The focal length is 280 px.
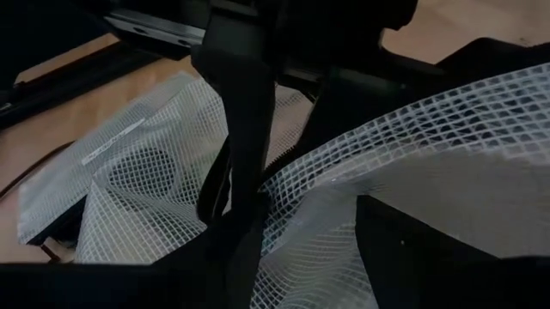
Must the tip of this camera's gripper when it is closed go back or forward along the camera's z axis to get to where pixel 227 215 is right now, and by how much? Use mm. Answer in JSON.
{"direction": "back", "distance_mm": 26}

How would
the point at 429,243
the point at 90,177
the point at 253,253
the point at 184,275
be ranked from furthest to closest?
the point at 90,177
the point at 253,253
the point at 429,243
the point at 184,275

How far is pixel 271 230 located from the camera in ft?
0.343

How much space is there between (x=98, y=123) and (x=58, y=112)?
97 mm

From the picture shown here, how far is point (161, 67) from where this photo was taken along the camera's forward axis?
39.4cm

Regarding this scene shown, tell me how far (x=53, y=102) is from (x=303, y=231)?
47.2 centimetres

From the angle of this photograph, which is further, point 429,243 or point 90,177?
point 90,177

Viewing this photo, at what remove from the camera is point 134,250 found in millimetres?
174

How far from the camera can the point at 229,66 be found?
89mm

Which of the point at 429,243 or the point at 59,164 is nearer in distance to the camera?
the point at 429,243

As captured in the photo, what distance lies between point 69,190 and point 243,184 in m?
0.250

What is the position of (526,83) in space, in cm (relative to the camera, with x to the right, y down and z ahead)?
(7.3, -2.2, 8.1)

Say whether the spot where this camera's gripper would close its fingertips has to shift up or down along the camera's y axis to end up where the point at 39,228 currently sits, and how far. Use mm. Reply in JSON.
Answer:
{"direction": "down", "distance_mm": 48}

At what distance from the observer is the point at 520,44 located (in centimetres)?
25.1

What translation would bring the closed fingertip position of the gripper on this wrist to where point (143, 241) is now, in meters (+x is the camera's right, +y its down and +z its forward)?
(-0.096, 0.035, 0.068)

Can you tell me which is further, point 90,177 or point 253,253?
point 90,177

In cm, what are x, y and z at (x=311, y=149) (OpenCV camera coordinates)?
(1.2, -0.3, 9.9)

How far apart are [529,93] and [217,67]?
9.4 cm

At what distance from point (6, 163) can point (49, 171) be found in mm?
111

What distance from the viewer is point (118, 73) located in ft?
1.343

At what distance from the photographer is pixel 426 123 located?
3.42 inches

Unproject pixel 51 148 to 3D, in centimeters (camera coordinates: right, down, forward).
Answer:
(-28.8, -1.1, 35.1)

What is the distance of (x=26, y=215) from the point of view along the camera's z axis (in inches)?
10.82

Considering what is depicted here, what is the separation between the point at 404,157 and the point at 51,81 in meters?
0.529

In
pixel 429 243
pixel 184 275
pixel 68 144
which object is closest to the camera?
pixel 184 275

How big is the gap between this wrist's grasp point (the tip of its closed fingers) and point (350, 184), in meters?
0.023

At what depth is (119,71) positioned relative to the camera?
410 mm
